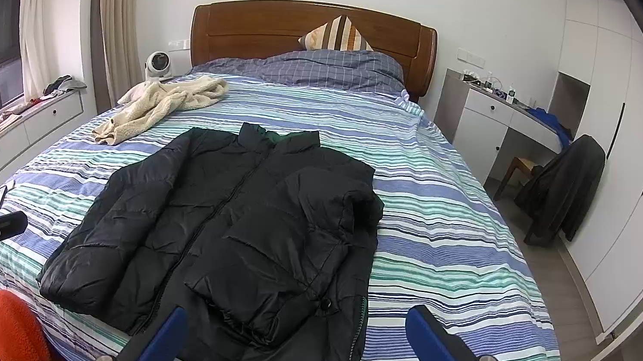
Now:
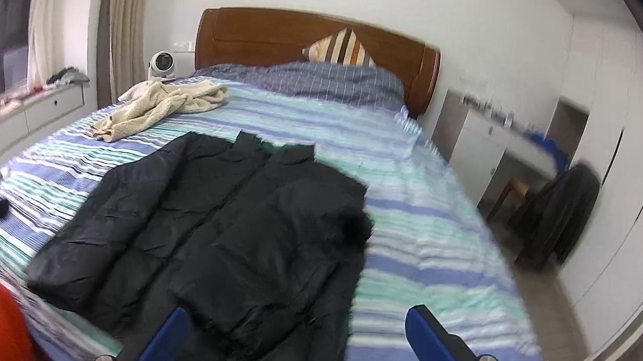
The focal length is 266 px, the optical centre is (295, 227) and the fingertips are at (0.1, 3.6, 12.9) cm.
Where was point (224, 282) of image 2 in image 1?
[237, 274]
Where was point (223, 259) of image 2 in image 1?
[235, 251]
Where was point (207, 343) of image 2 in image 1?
[226, 335]
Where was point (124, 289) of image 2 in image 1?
[139, 288]
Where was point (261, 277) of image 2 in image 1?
[275, 266]
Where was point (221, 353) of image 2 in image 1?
[240, 344]
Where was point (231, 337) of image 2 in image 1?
[249, 328]
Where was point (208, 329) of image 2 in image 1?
[227, 321]
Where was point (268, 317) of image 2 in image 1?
[283, 305]
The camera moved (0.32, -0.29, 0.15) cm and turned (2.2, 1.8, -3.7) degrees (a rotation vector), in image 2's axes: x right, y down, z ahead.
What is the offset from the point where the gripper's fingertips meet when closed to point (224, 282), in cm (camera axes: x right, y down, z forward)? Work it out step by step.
In image 1: (237, 274)
Lens distortion: small
Without the rotation = (237, 274) rotated by (-2.2, -1.8, 3.7) degrees = (224, 281)
Parallax in y = 281 - 282 = -1 px, too small to triangulate
Depth by eye ~ 27.2 cm
Right of the camera ~ -7.6 cm
Down from the camera ~ 5.8 cm
Offset = (right, down, depth) - fingertips = (-7.6, 5.8, 27.2) - (0.1, 3.6, 12.9) = (-7.7, 2.2, 14.3) cm
Is that point where the fingertips would close? no
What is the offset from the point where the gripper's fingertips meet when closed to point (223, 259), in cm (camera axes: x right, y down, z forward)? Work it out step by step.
In image 1: (235, 251)
Lens distortion: small
Without the rotation = (235, 251) rotated by (-2.2, -1.8, 3.7) degrees = (224, 257)
Parallax in y = 257 - 259 = -2 px, too small to triangulate
Depth by eye ~ 30.5 cm
Right of the camera ~ -8.6 cm
Down from the camera ~ 3.8 cm
Offset = (right, down, depth) - fingertips = (-8.6, 3.8, 30.5) - (0.1, 3.6, 12.9) = (-8.7, 0.2, 17.6) cm
Is that point where the fingertips would close? no
